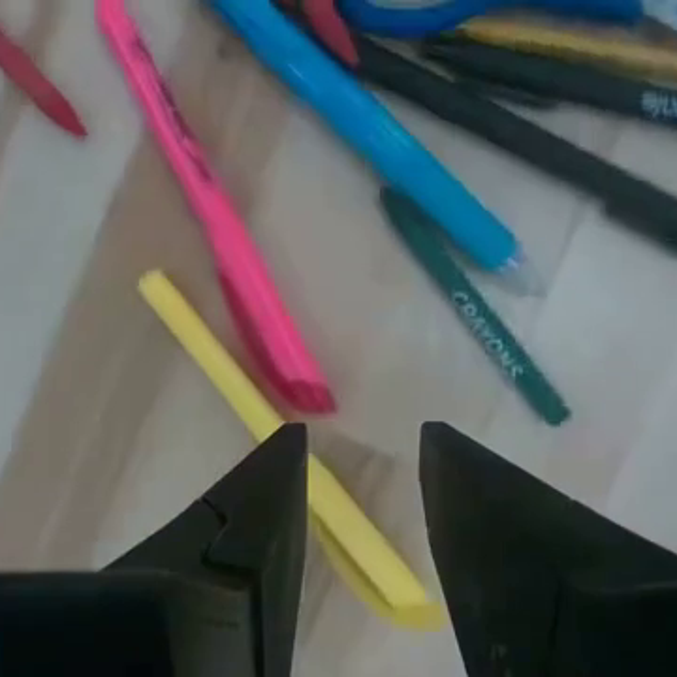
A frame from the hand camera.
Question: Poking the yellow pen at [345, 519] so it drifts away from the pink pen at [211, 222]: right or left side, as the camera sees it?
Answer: Left.

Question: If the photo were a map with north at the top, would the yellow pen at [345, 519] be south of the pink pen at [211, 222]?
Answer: Yes.

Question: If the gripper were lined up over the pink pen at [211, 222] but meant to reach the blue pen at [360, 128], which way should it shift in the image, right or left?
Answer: Right.

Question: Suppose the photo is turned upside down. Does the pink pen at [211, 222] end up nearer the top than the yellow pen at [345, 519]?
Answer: No.

